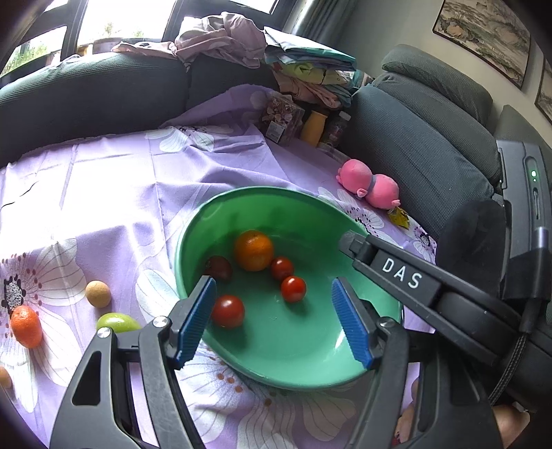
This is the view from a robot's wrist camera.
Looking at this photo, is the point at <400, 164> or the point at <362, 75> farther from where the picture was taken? The point at <362, 75>.
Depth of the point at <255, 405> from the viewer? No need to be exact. 110 millimetres.
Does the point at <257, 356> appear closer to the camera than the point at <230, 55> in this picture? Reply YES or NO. YES.
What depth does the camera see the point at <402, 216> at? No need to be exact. 538 millimetres.
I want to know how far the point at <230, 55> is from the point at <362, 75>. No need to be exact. 687 millimetres.
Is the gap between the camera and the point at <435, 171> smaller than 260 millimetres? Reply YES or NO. NO.
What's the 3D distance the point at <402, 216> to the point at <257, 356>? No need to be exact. 552 millimetres.
